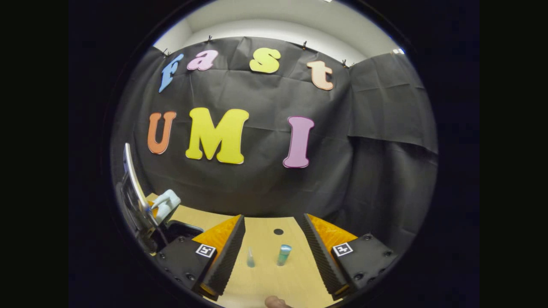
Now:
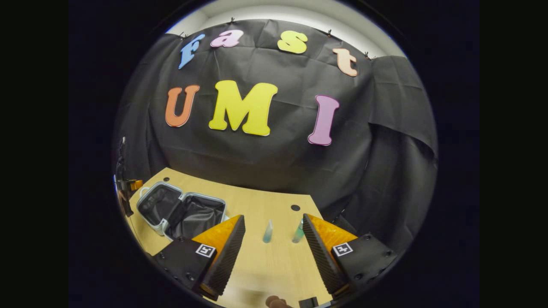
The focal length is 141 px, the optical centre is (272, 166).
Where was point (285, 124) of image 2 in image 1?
[258, 150]
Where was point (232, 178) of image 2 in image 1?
[213, 206]
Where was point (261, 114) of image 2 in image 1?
[234, 142]
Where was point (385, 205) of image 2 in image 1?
[374, 218]
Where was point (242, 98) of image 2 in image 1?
[215, 126]
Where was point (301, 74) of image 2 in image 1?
[273, 95]
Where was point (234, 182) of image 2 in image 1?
[215, 209]
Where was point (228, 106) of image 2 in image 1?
[202, 135]
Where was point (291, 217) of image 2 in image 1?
[274, 241]
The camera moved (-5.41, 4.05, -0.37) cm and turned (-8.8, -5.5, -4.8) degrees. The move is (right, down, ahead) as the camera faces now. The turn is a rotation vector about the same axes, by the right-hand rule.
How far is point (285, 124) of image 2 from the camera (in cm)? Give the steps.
In image 1: (258, 150)
Lens distortion: too large to triangulate
Depth ≈ 73.2 cm
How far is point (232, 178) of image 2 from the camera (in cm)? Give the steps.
In image 1: (213, 206)
Lens distortion: too large to triangulate
Depth ≈ 85.2 cm
